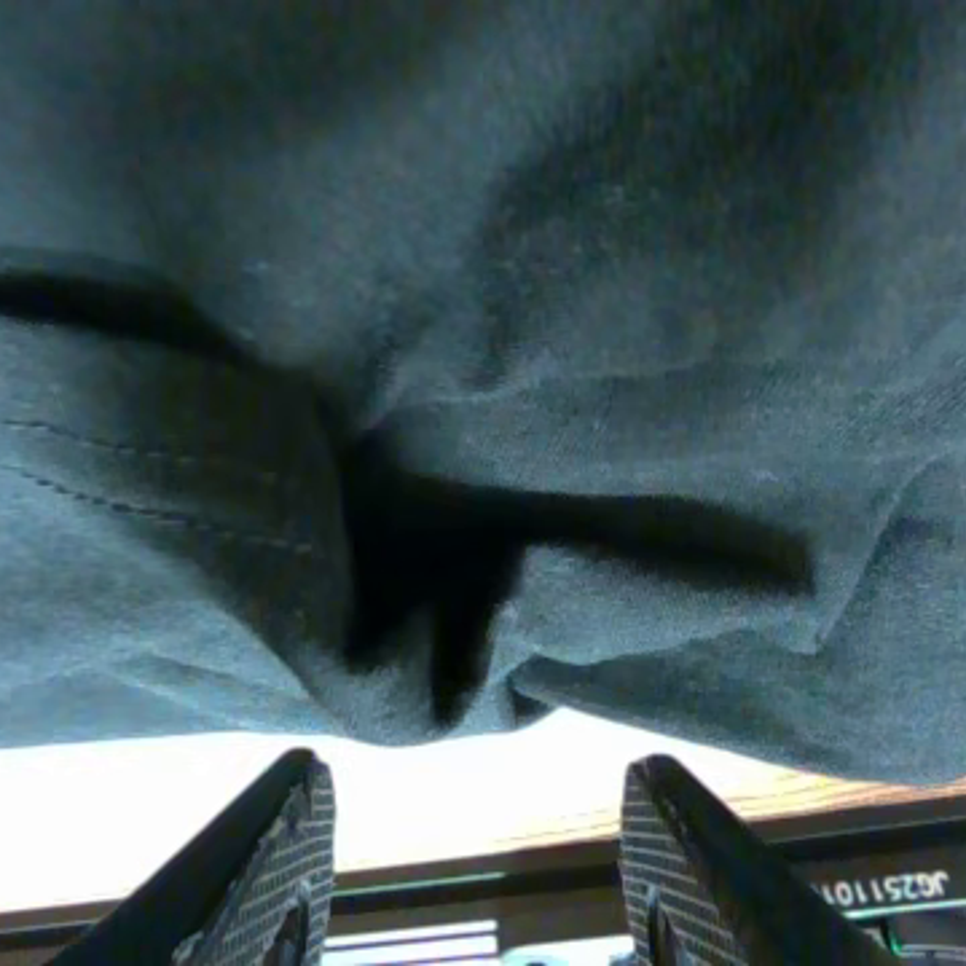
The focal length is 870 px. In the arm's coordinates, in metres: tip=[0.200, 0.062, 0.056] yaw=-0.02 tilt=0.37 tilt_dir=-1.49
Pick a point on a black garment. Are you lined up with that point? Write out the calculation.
Black garment: at (395, 374)
Where the gripper would land: (464, 541)
Offset right in the image ≈ -0.008 m
Offset up in the image ≈ 0.029 m
Image right, in the arm's axes = (cos(yaw), sin(yaw)) = (cos(-0.02), sin(-0.02)) = (1.000, -0.020)
Image up, in the arm's axes = (-sin(yaw), cos(yaw)) = (0.020, 1.000)
Move = offset right * image right + offset up * image up = -0.008 * (1.000, -0.020) + 0.029 * (0.020, 1.000) = (-0.007, 0.029) m
Goal = tip + move = (0.200, 0.062) + (-0.007, 0.029) = (0.193, 0.091) m
Length of the move = sqrt((-0.007)^2 + 0.029^2) = 0.030 m
Lined up (within 0.02 m)? 0.030 >= 0.02, so no
